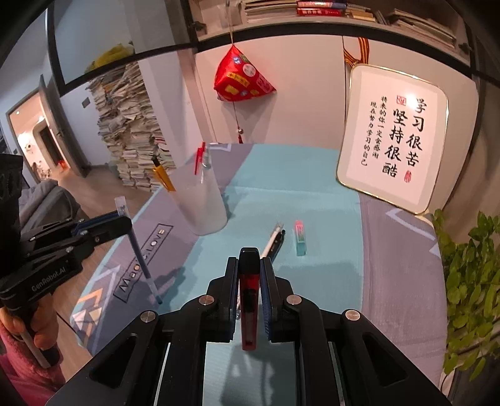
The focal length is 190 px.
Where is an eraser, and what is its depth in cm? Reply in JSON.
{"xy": [299, 237], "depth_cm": 25.2}
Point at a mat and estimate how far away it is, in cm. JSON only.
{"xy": [297, 193], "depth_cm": 33.8}
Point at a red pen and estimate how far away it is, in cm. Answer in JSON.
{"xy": [249, 299], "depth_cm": 11.8}
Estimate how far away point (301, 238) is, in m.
0.25
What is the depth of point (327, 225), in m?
0.28
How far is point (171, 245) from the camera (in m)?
0.30
